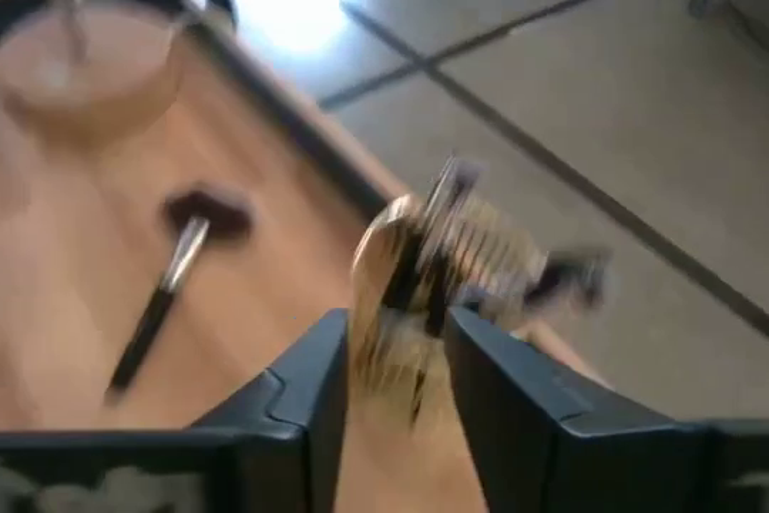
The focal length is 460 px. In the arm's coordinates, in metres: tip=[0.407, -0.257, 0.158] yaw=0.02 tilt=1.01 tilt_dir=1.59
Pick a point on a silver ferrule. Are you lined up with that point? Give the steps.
Silver ferrule: pixel (191, 237)
Going straight down, the gripper lands at: (378, 479)
Gap right in the picture ≈ -0.124 m
Gap up in the picture ≈ 0.143 m
Picture right, in the arm's axes = (cos(yaw), sin(yaw)) = (cos(0.02), sin(0.02)) = (1.000, 0.020)
Picture up, in the arm's axes = (-sin(yaw), cos(yaw)) = (-0.020, 1.000)
Move = gap right × picture right + gap up × picture up = -0.124 × (1.000, 0.020) + 0.143 × (-0.020, 1.000) = (-0.127, 0.141) m
Target = tip + move = (0.407, -0.257) + (-0.127, 0.141) = (0.280, -0.116) m
Distance to move = √((-0.127)² + 0.141²) = 0.190 m
Lined up (within 0.02 m)? 0.190 ≥ 0.02, so no
